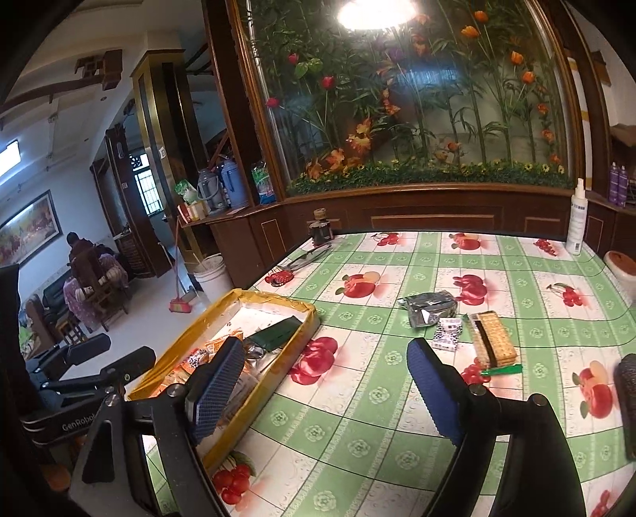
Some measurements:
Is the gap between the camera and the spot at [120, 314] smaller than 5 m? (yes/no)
yes

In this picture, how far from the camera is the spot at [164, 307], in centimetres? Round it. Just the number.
223

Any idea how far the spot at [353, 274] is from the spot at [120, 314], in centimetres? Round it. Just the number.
335

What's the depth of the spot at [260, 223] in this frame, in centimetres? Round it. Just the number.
151

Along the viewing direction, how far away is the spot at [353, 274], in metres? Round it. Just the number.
0.49

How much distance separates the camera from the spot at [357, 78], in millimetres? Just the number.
949

